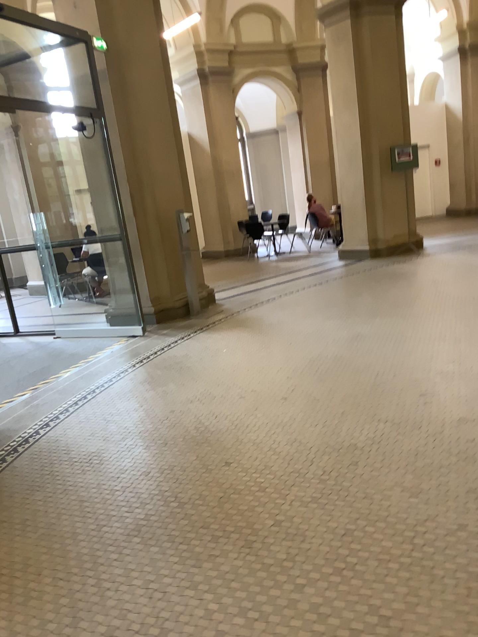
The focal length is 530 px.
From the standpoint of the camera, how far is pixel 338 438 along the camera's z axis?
300 cm

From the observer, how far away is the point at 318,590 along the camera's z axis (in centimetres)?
191

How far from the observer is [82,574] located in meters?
2.17

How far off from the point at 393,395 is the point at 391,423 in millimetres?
402

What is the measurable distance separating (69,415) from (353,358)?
7.31ft

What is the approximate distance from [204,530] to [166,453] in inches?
32.7

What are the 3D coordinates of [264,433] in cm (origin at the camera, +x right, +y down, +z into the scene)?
(14, 70, 319)

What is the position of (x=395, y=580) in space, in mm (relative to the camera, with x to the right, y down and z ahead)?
(561, 947, 1902)

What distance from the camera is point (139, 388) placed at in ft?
14.0

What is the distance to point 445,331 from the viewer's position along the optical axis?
15.0 ft

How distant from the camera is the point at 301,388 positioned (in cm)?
379

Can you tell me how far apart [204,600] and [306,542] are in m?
0.48

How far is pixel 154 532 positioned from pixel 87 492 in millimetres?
598

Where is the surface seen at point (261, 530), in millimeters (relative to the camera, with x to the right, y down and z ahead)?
(93, 924, 2287)

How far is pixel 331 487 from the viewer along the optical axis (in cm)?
253

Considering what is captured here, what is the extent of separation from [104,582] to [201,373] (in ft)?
7.80

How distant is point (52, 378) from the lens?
487 cm

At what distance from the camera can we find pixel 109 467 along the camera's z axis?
9.94ft
